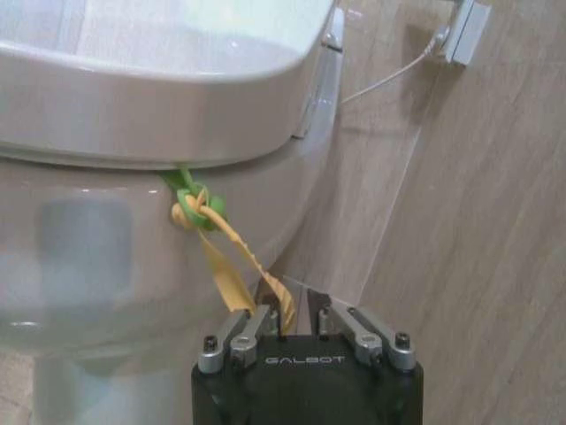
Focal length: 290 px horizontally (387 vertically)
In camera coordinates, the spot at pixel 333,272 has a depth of 729 mm.
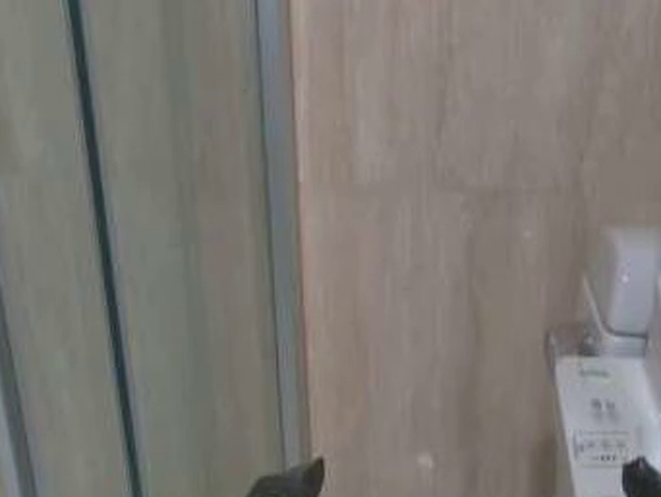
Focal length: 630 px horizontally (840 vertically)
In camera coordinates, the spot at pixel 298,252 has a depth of 758 mm.
